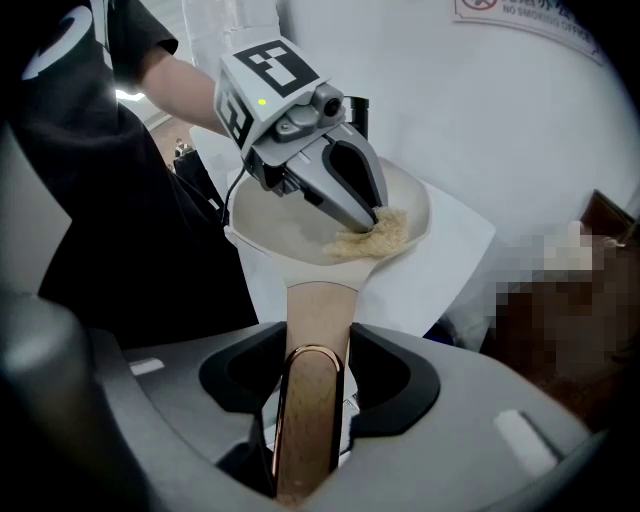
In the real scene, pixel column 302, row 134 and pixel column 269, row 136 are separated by 3 cm, point to point.
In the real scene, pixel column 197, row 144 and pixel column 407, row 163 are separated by 77 cm, point to point.
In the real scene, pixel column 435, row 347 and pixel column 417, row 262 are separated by 15 cm, point to point.
